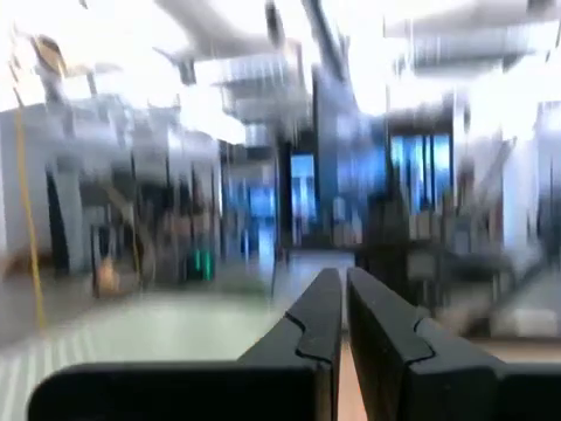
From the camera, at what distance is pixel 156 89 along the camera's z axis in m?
4.374

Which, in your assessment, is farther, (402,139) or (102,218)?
(102,218)

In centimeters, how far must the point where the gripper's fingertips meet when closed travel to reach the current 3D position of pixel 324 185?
128.4

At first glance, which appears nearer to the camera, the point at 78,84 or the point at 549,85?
the point at 549,85

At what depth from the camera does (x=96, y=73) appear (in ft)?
14.268

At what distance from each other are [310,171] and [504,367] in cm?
136.9

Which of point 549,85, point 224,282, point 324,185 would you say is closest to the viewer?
point 324,185

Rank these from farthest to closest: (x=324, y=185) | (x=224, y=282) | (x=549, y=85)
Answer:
1. (x=224, y=282)
2. (x=549, y=85)
3. (x=324, y=185)

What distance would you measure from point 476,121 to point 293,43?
2048 mm

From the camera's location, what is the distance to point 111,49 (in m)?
4.139

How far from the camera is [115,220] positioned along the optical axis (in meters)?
4.445

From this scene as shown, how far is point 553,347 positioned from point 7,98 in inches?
208.00

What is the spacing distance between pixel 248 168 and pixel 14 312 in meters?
2.794

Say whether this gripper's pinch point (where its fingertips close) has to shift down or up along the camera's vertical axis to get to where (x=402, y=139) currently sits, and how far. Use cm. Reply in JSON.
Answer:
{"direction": "up", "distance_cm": 72.5}

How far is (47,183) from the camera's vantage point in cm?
449.6

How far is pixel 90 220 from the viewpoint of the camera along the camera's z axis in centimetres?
444.8

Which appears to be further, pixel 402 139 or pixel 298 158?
pixel 402 139

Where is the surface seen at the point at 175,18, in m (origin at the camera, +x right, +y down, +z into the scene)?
(-1.076, -1.992, 3.993)

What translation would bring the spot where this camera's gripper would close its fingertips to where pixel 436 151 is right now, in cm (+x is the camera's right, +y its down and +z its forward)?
(153.1, -60.5, 354.6)

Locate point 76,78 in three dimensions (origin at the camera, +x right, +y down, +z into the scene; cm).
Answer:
(-226.1, -146.3, 434.6)

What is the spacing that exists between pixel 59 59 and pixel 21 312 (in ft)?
8.736

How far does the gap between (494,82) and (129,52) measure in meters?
3.777

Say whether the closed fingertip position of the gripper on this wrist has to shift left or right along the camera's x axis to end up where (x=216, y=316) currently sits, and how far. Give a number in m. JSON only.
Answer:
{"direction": "left", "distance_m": 0.098}

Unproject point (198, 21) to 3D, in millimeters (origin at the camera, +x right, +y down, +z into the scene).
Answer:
(-843, -1948, 3965)

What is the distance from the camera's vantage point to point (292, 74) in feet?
13.853

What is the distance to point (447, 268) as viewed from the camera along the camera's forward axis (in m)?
1.124

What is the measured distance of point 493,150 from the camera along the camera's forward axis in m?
3.490
